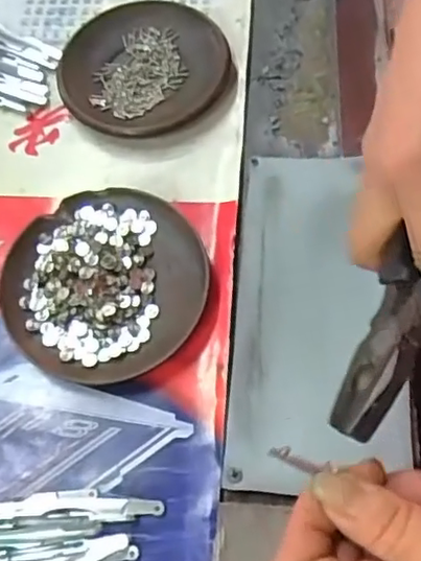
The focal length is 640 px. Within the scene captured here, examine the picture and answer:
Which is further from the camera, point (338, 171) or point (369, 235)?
point (338, 171)

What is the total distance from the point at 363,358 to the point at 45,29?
358 mm

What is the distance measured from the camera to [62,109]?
43.3cm

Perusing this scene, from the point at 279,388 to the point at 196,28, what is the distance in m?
0.255

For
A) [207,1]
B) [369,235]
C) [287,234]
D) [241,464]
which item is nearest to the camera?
[369,235]

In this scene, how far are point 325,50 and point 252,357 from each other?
0.230 meters

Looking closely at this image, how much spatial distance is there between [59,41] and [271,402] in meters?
0.307

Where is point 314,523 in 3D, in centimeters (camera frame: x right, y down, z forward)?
(3.9, 9.1, 24.4)

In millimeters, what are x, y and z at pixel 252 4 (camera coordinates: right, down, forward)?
(31, -203, 455)

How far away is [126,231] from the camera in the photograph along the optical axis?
14.85 inches

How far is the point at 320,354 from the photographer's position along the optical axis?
343 millimetres

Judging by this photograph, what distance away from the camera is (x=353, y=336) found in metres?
0.344

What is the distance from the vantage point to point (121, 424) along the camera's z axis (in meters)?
0.347

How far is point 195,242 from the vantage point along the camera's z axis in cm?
37.9

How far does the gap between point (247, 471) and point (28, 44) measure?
1.102ft

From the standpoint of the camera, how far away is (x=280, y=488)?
323mm

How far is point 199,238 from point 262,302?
5.5 cm

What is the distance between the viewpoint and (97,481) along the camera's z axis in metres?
0.336

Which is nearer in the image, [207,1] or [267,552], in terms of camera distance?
[267,552]

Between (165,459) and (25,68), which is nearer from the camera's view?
(165,459)

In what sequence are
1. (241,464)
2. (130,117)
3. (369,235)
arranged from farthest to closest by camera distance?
(130,117) → (241,464) → (369,235)

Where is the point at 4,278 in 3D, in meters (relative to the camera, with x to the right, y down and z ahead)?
(-0.119, -0.001, 0.372)

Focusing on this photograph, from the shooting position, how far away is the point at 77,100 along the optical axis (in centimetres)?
41.8
